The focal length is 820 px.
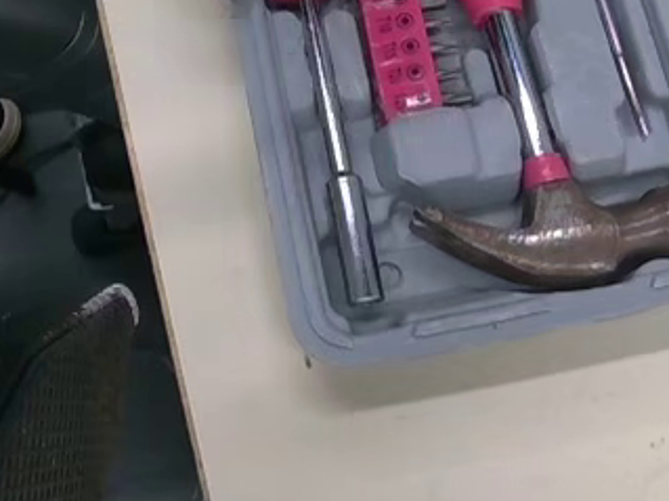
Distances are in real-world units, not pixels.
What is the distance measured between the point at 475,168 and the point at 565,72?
3.8cm

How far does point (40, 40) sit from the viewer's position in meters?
0.404

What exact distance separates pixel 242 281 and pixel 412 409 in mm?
56

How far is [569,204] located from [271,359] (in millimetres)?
86

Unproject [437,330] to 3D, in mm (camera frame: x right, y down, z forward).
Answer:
(25, 19, 196)

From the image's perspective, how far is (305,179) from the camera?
0.702 feet

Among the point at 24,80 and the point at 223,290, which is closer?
the point at 223,290

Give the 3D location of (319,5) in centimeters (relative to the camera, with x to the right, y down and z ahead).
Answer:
(-0.4, -6.8, 22.8)

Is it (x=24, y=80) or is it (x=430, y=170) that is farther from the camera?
(x=24, y=80)

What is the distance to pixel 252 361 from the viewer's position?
0.213 metres

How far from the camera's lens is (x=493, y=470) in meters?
0.208

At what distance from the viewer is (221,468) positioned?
206 mm

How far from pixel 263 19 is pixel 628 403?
0.141 metres

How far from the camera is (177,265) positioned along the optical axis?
0.220 meters

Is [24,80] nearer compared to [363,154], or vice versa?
[363,154]

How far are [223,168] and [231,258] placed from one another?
0.026 m

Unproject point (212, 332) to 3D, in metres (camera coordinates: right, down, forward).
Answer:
(-0.032, 0.021, 0.215)

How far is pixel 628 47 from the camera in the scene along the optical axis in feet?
0.730

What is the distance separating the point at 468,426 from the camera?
0.689ft

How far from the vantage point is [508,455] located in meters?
0.209

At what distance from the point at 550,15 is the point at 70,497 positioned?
0.188 metres
